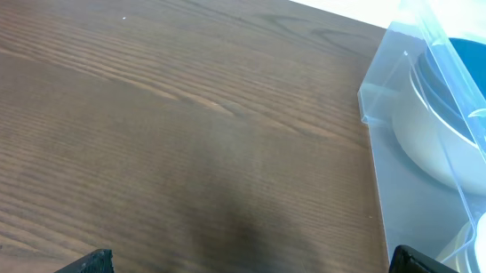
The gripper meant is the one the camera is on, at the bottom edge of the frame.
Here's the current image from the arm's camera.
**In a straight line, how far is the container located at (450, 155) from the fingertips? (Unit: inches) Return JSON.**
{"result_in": 9.7}

